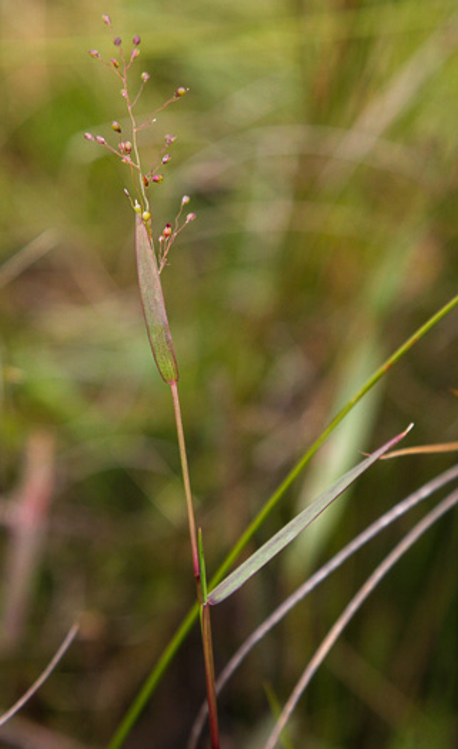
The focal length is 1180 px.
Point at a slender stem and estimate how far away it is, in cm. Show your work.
Pixel: (199, 577)
Endpoints: (176, 383), (219, 748)
Size in pixels = sqrt((219 - 176)^2 + (748 - 383)^2) = 368 px
Physical size ≈ 6.7 cm
Distance from the camera = focal length * physical size / size in pixels = 1180 * 6.7 / 368 = 21.5 cm
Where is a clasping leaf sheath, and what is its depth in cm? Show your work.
Pixel: (154, 304)
Endpoints: (137, 214), (169, 381)
Size in pixels = sqrt((169 - 137)^2 + (381 - 214)^2) = 170 px
Physical size ≈ 2.9 cm
Distance from the camera = focal length * physical size / size in pixels = 1180 * 2.9 / 170 = 20.1 cm
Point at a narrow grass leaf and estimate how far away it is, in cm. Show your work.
Pixel: (294, 527)
Endpoints: (209, 602), (411, 425)
Size in pixels = sqrt((411 - 209)^2 + (602 - 425)^2) = 269 px
Physical size ≈ 4.7 cm
Distance from the camera = focal length * physical size / size in pixels = 1180 * 4.7 / 269 = 20.6 cm
